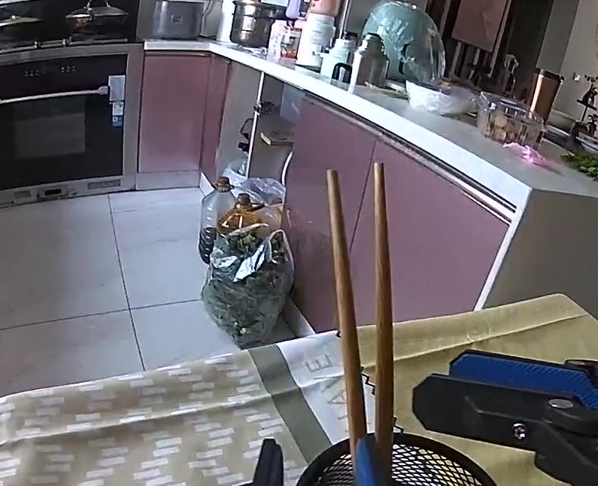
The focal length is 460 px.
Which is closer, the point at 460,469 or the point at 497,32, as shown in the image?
the point at 460,469

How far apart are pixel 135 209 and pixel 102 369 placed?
1105 millimetres

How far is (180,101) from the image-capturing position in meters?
2.24

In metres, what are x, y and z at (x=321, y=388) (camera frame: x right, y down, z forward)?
(0.016, 0.104, 0.321)

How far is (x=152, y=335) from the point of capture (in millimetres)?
1419

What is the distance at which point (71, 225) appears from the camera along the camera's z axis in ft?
6.47

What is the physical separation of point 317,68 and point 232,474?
157.5 centimetres

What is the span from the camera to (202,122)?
235.1cm

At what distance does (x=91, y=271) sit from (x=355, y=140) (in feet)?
3.77

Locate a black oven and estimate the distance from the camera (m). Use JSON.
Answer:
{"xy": [51, 122], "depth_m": 1.983}

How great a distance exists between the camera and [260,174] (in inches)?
70.47

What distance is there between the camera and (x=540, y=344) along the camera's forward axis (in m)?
0.42

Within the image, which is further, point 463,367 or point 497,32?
point 497,32

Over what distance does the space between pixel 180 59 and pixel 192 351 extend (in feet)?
4.83

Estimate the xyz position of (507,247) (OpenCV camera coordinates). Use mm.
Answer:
(330, -2, 689)

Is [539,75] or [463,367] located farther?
[539,75]

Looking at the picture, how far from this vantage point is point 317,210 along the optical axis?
4.292ft

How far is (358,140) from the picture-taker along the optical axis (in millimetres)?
1086
